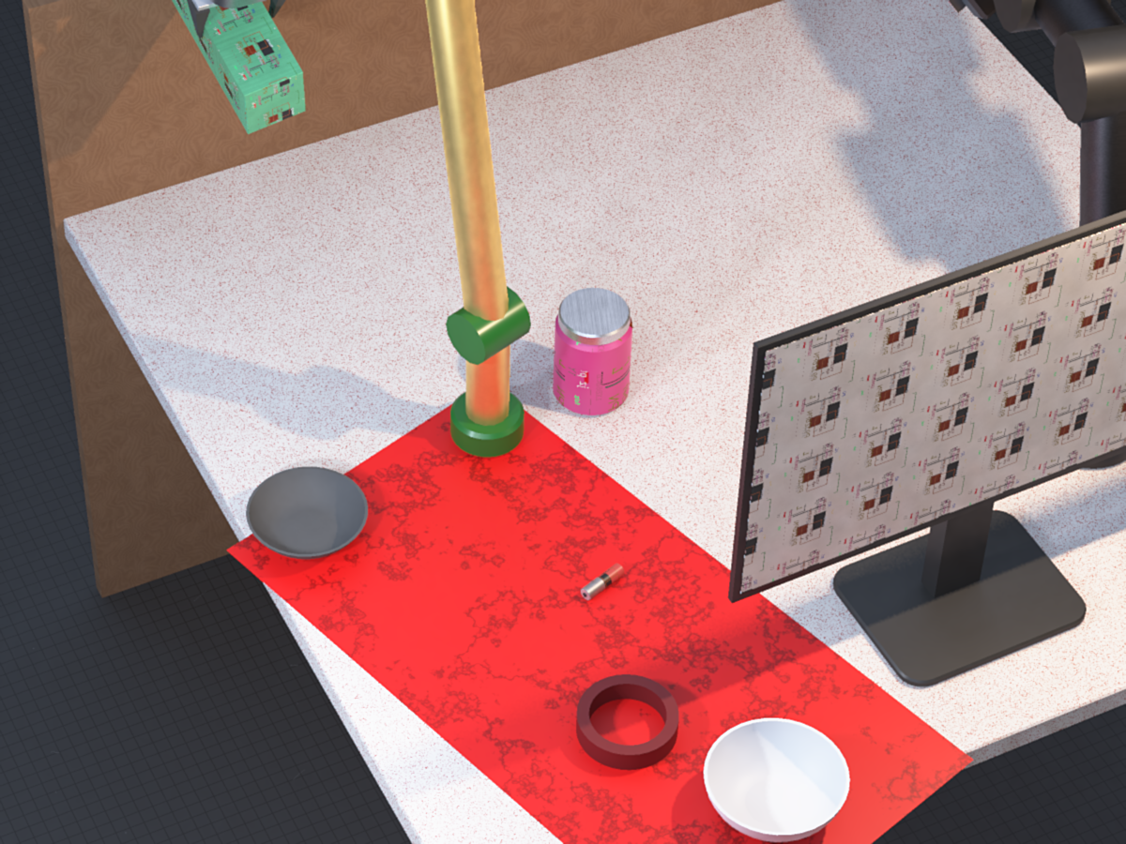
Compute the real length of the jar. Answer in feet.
About 0.5 feet.
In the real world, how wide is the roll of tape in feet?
Somewhere near 0.3 feet.
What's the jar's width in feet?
It measures about 0.3 feet.
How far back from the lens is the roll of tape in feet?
Roughly 9.7 feet from the viewpoint.
